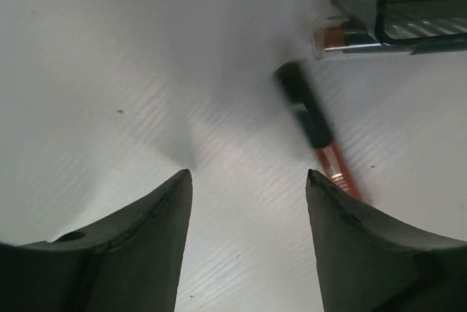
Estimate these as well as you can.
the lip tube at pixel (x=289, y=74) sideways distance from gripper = Right: 18 mm
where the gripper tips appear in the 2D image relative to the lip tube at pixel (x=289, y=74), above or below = Below
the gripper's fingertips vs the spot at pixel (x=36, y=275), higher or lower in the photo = Higher
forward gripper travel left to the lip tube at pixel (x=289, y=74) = 24 mm
